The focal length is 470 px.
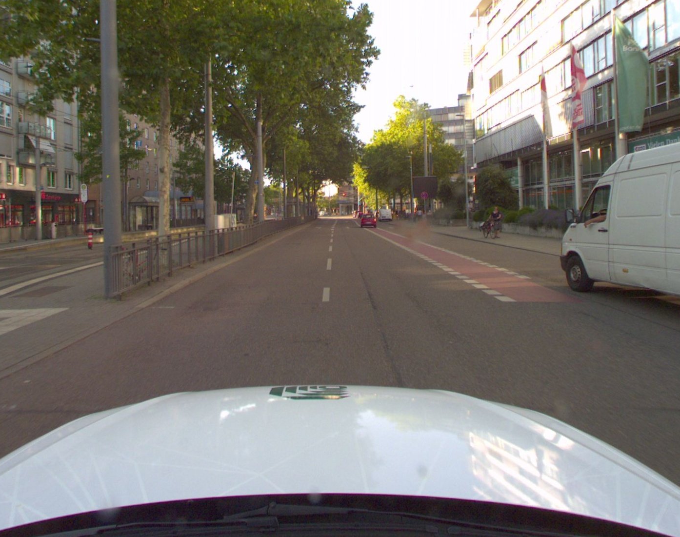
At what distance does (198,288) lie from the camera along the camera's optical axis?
9565 mm

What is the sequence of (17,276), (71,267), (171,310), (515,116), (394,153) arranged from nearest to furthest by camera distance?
(171,310) < (17,276) < (71,267) < (515,116) < (394,153)

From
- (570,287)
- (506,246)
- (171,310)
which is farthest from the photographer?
(506,246)

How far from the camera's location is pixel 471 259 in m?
14.9

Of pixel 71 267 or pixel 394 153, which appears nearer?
pixel 71 267

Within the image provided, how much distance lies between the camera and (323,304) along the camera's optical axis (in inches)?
307

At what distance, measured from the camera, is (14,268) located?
14119 millimetres

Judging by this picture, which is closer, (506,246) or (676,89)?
(506,246)

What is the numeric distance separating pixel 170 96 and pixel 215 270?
4.55 m

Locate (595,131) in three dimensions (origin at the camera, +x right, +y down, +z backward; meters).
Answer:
(17.75, -9.61, -33.84)

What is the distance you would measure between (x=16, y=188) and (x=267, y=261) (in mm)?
39288

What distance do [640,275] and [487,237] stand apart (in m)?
19.1

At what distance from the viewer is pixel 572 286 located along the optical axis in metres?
10.1

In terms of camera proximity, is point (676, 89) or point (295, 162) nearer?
point (676, 89)

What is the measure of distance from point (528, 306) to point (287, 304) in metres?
3.78

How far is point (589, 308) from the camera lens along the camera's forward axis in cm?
769

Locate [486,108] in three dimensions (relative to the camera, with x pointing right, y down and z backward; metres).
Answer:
(16.62, -18.35, -54.15)

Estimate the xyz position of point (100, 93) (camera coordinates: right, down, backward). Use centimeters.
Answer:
(-514, -367, -935)

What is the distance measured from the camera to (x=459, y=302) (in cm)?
798

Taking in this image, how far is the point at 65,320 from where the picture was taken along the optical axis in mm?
6769

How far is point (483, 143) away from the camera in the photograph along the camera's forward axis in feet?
185

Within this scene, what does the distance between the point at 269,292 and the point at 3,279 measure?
771 centimetres

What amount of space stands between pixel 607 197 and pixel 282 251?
12.3m
